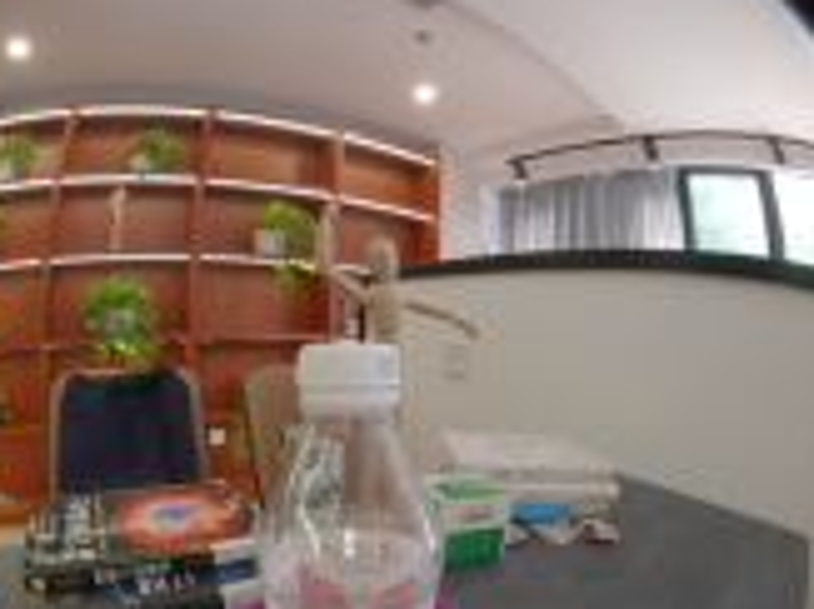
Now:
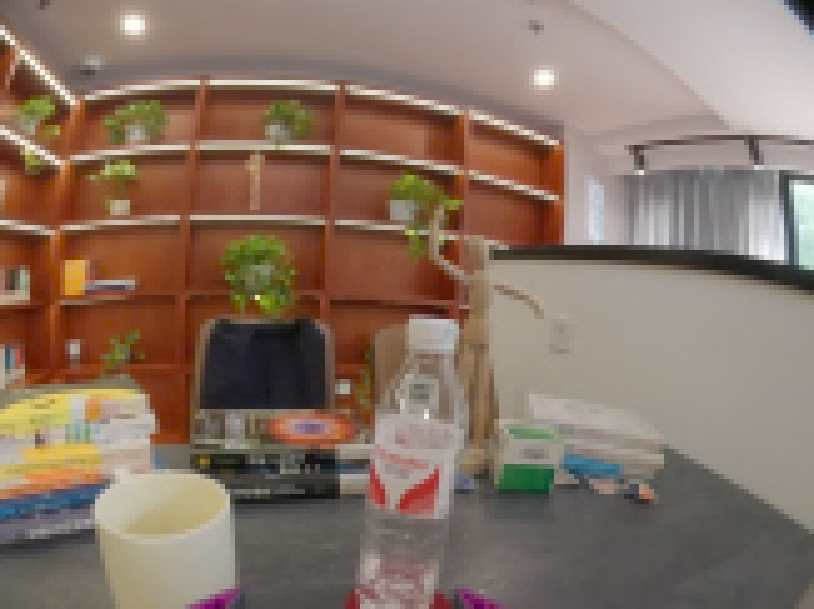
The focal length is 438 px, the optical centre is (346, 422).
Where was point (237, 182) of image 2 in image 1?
[100, 219]
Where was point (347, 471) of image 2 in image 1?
[231, 579]
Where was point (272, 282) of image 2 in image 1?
[135, 327]
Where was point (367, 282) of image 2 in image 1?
[235, 320]
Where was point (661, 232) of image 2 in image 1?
[542, 241]
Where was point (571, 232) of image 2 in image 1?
[449, 250]
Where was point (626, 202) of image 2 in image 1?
[504, 215]
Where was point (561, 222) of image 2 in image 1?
[437, 241]
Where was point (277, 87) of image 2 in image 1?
[146, 115]
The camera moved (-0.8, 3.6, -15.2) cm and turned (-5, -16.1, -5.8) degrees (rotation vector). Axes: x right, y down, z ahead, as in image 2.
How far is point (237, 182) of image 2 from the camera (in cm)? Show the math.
In image 1: (100, 219)
Lens distortion: too large to triangulate
Depth ≈ 217.5 cm
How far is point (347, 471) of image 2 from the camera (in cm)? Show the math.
In image 1: (231, 579)
Lens distortion: too large to triangulate
Depth ≈ 51.5 cm
